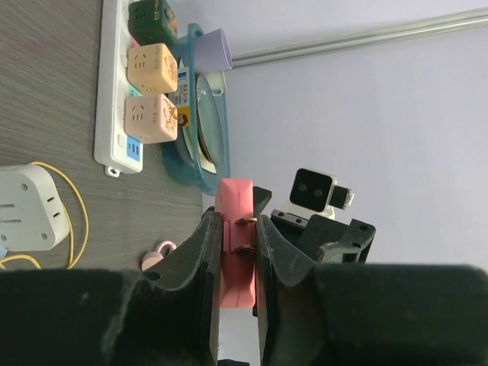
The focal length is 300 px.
The straight-line distance between the gripper tips and the beige adapter at (151, 64) is 368mm.
In the left-right direction, the white adapter at (33, 216) is displaced from the claw by 150mm left.
Looking down the gripper's axis, the fingertips are behind the white adapter at (33, 216) by 39mm.
